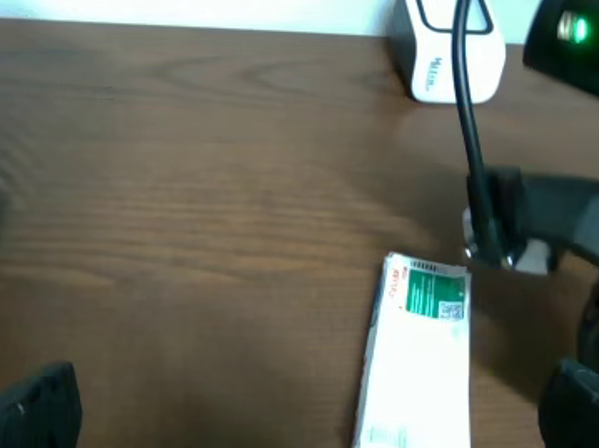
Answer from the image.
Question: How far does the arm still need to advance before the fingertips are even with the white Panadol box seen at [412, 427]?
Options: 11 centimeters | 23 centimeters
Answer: 11 centimeters

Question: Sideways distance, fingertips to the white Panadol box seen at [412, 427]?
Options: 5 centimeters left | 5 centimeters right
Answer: 5 centimeters right

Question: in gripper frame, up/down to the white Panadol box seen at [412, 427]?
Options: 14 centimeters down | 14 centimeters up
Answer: 14 centimeters down

